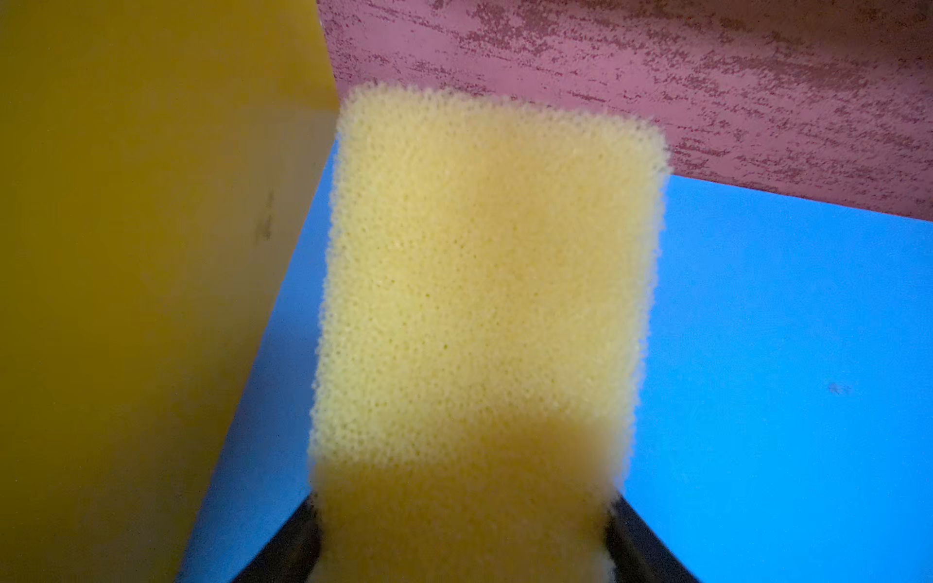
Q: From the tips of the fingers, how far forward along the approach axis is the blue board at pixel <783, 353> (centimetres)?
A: 4.5 cm
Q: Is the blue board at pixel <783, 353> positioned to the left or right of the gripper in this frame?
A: right
